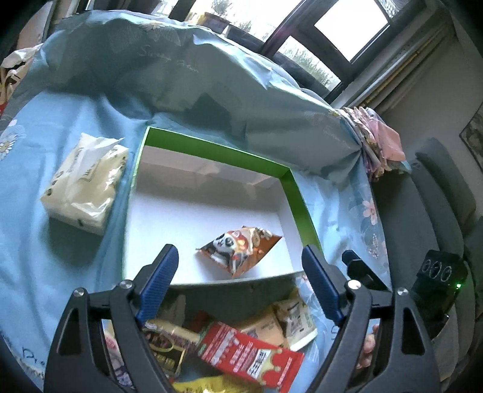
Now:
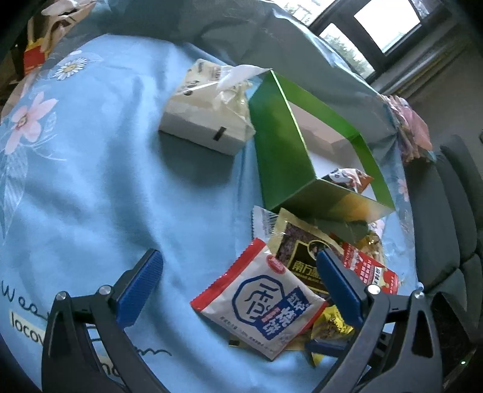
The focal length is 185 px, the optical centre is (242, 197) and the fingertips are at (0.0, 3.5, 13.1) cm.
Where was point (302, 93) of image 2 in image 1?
[193, 142]
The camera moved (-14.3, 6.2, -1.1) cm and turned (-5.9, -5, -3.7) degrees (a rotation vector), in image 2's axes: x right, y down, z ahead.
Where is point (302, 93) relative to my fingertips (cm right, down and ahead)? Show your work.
Match in image 1: (193, 142)
Lens distortion: too large to triangulate
Depth ≈ 26.1 cm
Right of the camera ≈ 10.0 cm
Down from the camera ≈ -17.2 cm
Offset = (right, down, depth) − fingertips = (10.0, -17.2, 26.1) − (0.0, 3.5, 13.1) = (10.0, -20.7, 13.0) cm
Between the fingers? no
